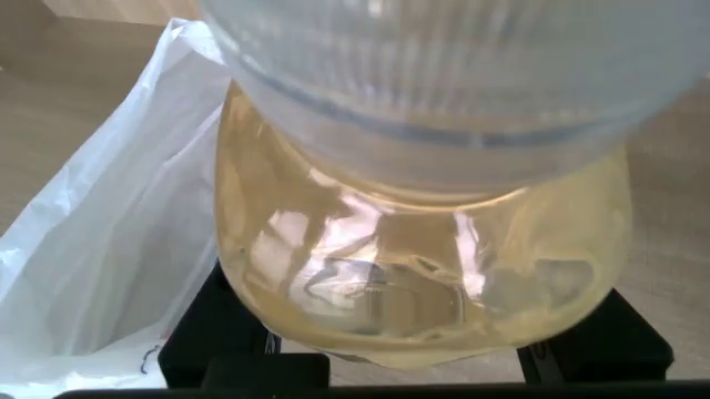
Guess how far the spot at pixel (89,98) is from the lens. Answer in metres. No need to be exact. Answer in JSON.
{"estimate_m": 0.60}
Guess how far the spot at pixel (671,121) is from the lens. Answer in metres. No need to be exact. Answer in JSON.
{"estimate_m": 0.38}
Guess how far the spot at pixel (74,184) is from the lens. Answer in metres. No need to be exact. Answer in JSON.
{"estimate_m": 0.30}
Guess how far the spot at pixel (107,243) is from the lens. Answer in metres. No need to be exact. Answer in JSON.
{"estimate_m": 0.36}
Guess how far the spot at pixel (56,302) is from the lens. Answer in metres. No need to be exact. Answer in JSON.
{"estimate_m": 0.31}
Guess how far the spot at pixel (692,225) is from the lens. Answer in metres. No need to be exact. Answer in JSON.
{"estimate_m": 0.33}
